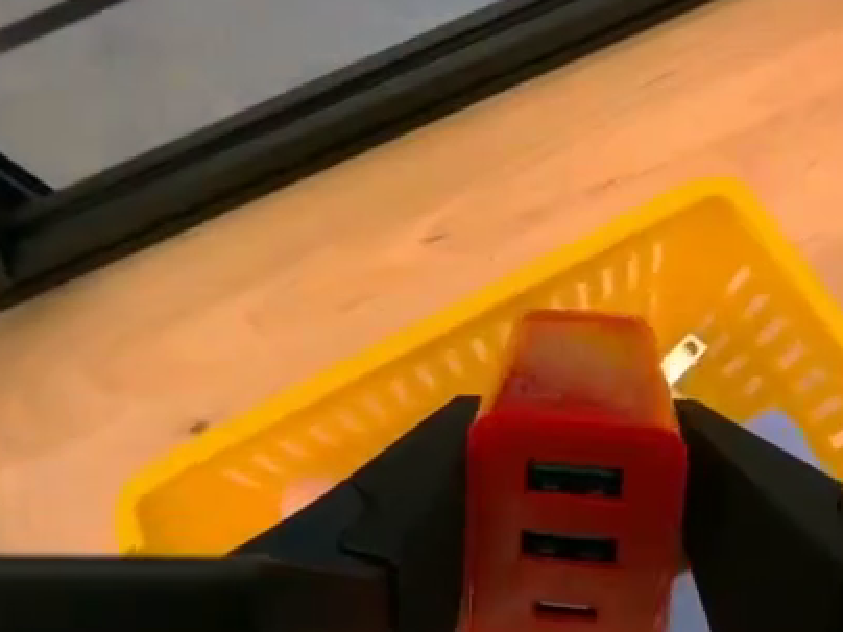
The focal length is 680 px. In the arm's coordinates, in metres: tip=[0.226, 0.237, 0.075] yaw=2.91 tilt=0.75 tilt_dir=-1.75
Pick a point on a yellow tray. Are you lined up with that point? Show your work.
Yellow tray: pixel (783, 345)
Going straight down, the gripper lands at: (571, 426)
Error right in the picture ≈ 0.051 m
Error up in the picture ≈ 0.027 m
Picture right, in the arm's axes = (cos(yaw), sin(yaw)) = (cos(2.91), sin(2.91)) = (-0.973, 0.230)
Picture up, in the arm's axes = (-sin(yaw), cos(yaw)) = (-0.230, -0.973)
Move = error right · picture right + error up · picture up = 0.051 · (-0.973, 0.230) + 0.027 · (-0.230, -0.973) = (-0.056, -0.015) m
Target = tip + move = (0.226, 0.237) + (-0.056, -0.015) = (0.170, 0.222) m
Length of the move = √((-0.056)² + (-0.015)²) = 0.058 m
Lined up (within 0.02 m)? 0.058 ≥ 0.02, so no
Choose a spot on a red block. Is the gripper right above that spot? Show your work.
Red block: pixel (572, 474)
Going straight down, the gripper lands at: (571, 426)
Error right in the picture ≈ -0.001 m
Error up in the picture ≈ -0.013 m
Picture right, in the arm's axes = (cos(yaw), sin(yaw)) = (cos(2.91), sin(2.91)) = (-0.973, 0.230)
Picture up, in the arm's axes = (-sin(yaw), cos(yaw)) = (-0.230, -0.973)
Move = error right · picture right + error up · picture up = -0.001 · (-0.973, 0.230) + (-0.013) · (-0.230, -0.973) = (0.004, 0.012) m
Target = tip + move = (0.226, 0.237) + (0.004, 0.012) = (0.230, 0.249) m
Length of the move = √(0.004² + 0.012²) = 0.013 m
Lined up (within 0.02 m)? 0.013 < 0.02, so yes
